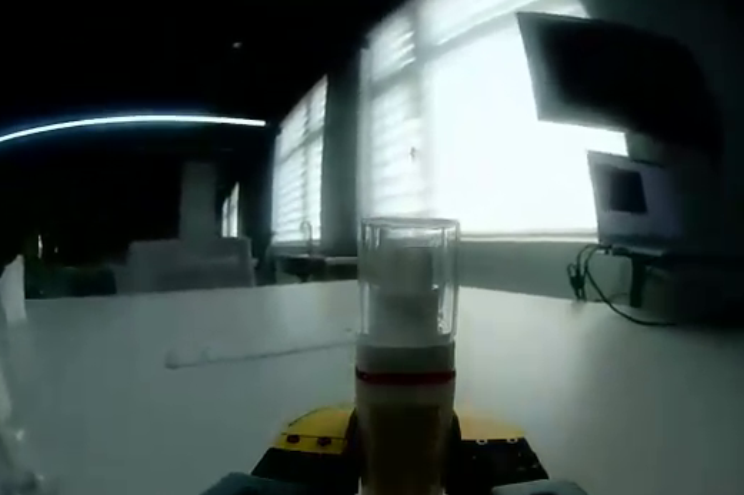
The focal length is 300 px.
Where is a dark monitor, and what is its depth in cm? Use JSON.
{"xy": [607, 76], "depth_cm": 50.3}
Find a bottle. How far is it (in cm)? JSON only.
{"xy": [407, 256], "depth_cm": 7.9}
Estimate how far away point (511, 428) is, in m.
0.084
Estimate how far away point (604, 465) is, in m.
0.110
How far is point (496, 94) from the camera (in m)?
1.215
